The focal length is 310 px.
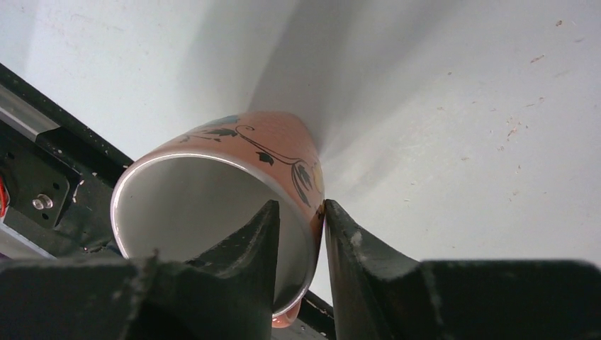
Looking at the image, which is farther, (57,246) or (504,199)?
(57,246)

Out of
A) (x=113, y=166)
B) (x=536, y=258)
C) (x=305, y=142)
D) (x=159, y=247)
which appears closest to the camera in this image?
(x=159, y=247)

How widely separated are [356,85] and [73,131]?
22.5 centimetres

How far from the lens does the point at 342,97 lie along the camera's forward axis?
7.31 inches

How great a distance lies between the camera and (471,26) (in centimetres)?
15.8

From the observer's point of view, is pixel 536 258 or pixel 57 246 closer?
pixel 536 258

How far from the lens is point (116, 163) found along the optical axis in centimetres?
25.0

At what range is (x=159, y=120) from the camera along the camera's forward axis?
21.5 centimetres

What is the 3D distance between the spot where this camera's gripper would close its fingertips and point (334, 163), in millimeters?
63

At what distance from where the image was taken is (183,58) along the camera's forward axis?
0.634 feet

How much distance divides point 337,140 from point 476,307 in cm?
17.0

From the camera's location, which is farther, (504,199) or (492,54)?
(504,199)

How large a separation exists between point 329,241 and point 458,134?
11.2 centimetres

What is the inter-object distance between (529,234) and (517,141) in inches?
2.70

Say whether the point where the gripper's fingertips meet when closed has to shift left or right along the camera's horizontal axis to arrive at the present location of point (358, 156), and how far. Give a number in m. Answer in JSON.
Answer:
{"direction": "right", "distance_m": 0.037}

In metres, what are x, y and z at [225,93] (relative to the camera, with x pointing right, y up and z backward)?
(-0.050, 0.051, -0.198)

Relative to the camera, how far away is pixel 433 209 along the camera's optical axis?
20.6 cm

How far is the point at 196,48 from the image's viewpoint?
0.189 m

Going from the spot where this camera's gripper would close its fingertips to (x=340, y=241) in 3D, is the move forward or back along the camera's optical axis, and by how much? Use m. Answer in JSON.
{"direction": "back", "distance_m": 0.055}

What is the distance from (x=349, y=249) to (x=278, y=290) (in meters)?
0.053

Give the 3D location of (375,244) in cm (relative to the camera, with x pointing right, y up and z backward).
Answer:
(2.2, -2.2, -9.0)

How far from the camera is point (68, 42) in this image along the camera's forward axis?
0.667ft

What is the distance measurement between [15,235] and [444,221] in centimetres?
38.5

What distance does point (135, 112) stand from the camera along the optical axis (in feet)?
0.710

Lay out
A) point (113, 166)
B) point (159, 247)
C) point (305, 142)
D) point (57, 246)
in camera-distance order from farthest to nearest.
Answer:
point (57, 246) → point (113, 166) → point (305, 142) → point (159, 247)

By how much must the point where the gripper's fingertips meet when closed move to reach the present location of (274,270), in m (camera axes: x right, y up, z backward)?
(-0.010, -0.020, 0.036)

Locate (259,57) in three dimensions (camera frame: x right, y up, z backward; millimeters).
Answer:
(-27, 69, -185)
